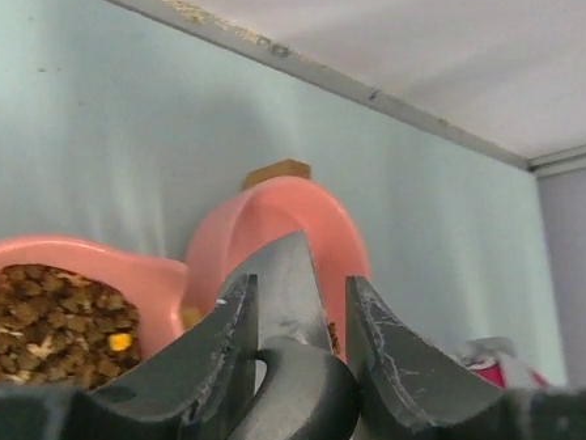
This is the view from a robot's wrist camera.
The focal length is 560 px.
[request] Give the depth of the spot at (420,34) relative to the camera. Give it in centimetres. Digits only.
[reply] 45.2
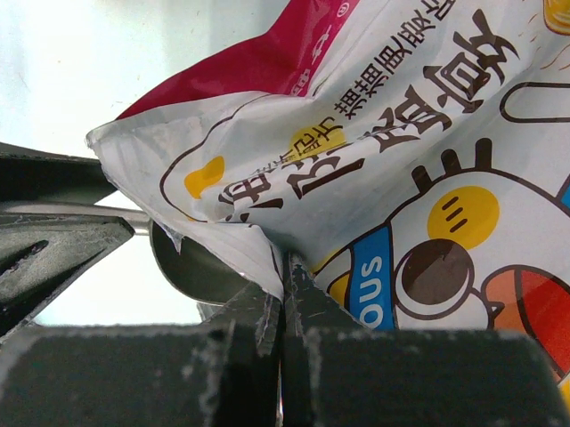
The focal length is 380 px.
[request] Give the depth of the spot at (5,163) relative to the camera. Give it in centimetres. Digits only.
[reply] 19.6
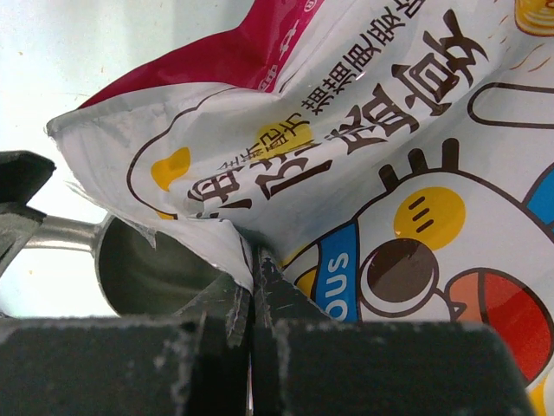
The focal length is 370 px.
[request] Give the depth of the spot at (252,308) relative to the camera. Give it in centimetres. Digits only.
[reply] 8.7
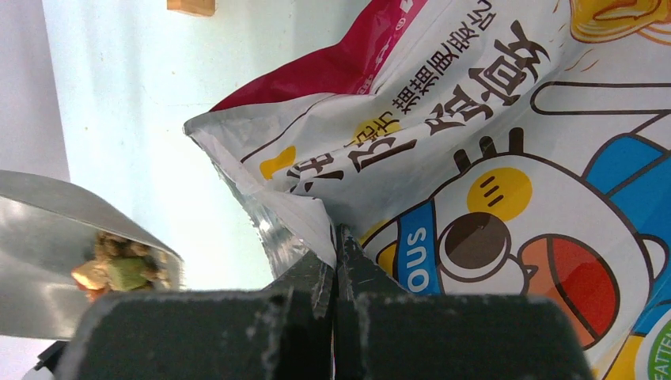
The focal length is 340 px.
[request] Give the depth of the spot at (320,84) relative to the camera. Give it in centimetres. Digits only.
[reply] 21.3
